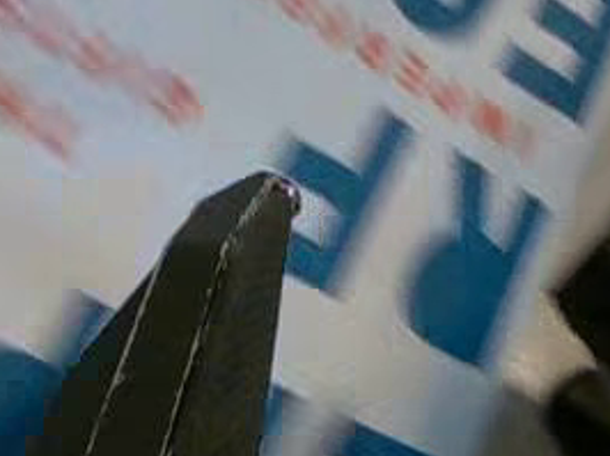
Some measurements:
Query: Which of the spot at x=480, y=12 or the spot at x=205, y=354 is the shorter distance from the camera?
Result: The spot at x=205, y=354, it seems.
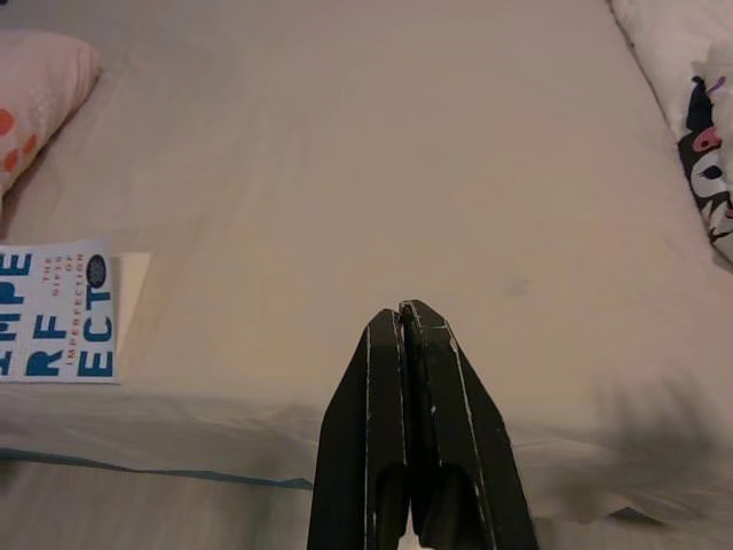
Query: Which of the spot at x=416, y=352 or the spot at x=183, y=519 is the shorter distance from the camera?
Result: The spot at x=416, y=352, it seems.
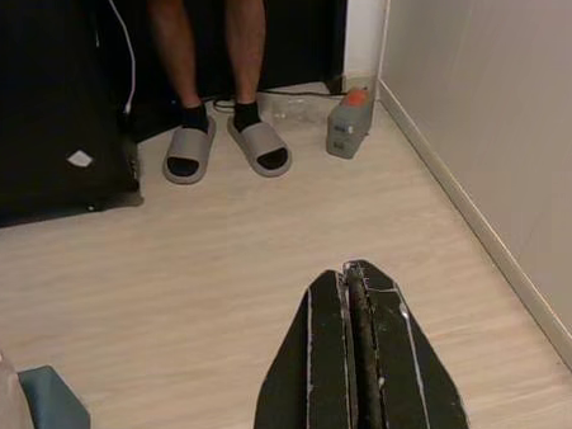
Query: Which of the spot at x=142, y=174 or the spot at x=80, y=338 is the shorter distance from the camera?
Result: The spot at x=80, y=338, it seems.
